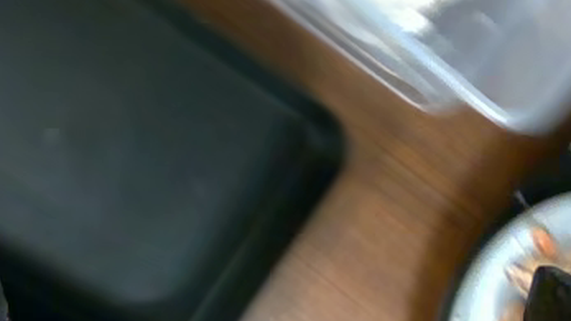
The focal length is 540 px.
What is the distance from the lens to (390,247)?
33.8 centimetres

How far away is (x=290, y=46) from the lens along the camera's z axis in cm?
30.6

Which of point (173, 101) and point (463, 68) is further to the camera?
point (463, 68)

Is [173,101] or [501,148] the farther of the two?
[501,148]

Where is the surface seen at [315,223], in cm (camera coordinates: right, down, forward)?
(1.7, 3.7, 32.7)

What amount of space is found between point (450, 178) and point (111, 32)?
220 mm

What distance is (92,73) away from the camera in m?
0.288

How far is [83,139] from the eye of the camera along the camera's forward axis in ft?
0.962

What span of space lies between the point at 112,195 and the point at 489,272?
22.9 centimetres

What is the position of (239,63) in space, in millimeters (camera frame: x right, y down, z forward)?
(-26, -55, 297)

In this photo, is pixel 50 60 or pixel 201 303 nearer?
pixel 50 60

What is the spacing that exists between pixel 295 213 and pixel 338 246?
3.9 cm

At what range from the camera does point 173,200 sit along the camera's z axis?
0.308 meters

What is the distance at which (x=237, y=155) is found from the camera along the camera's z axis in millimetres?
310

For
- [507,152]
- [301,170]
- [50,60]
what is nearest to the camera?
[50,60]

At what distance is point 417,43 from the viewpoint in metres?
0.306

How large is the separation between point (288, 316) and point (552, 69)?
20.2cm

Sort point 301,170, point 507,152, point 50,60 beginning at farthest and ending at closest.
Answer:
point 507,152 > point 301,170 > point 50,60

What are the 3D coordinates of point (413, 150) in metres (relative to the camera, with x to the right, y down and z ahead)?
(0.078, -0.006, 0.330)

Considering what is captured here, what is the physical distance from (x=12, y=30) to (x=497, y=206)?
30.6 cm

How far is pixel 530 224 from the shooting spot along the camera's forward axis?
0.339 meters

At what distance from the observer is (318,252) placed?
33.0cm

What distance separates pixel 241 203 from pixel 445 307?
143 mm
